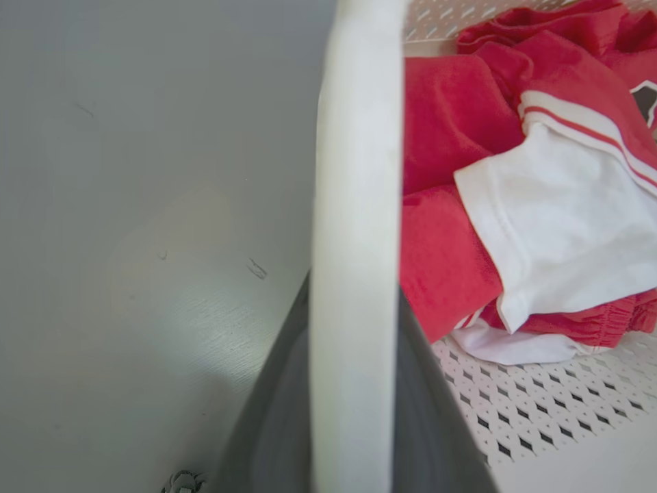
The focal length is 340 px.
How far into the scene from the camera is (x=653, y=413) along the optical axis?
152 millimetres

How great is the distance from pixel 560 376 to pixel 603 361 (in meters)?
0.03

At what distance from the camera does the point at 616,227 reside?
0.14 m

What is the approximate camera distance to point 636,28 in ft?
0.47

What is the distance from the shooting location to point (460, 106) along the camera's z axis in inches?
5.25

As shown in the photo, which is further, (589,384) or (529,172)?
(589,384)

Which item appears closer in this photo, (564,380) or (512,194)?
(512,194)

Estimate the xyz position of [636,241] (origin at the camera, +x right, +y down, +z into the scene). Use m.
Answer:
(0.140, -0.002, 0.143)

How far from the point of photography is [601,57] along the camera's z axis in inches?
5.47

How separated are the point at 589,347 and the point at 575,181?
10.6cm

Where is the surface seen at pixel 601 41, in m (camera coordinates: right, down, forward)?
(0.119, -0.089, 0.133)

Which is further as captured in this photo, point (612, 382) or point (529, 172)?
point (612, 382)

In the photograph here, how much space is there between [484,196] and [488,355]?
0.321 feet

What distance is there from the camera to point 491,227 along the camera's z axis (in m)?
0.13

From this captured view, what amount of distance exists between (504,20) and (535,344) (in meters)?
0.16

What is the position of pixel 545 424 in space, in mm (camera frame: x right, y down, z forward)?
(104, 86, 155)

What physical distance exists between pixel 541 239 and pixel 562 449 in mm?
96

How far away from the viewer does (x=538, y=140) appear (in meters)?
0.12

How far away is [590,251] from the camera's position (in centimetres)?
14.2

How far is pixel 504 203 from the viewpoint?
5.15 inches

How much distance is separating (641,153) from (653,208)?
25mm
